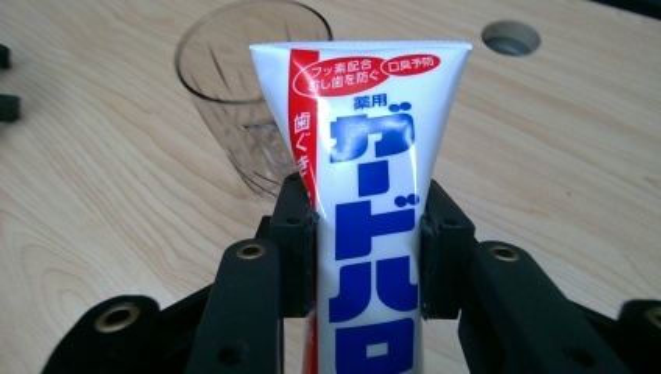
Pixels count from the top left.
How far away from the viewer does the surface at x=127, y=111 sit? Measure in inches. A rough figure will do. Answer in JSON.
Answer: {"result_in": 11}
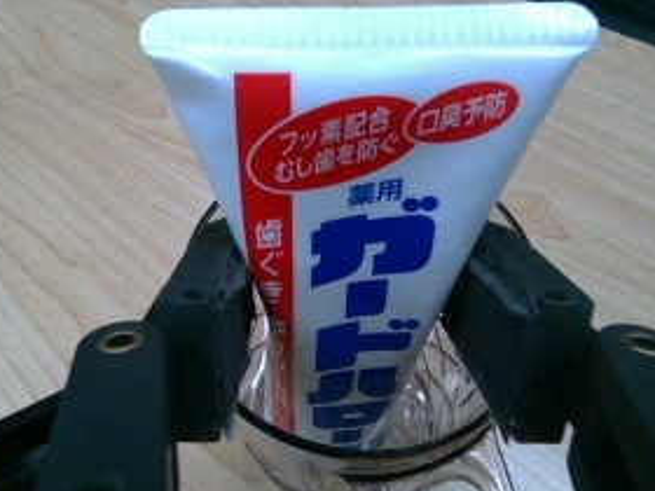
How far away from the viewer does the surface at x=614, y=160 sit? Measure in inches. A rough figure will do. Answer in JSON.
Answer: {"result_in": 10}
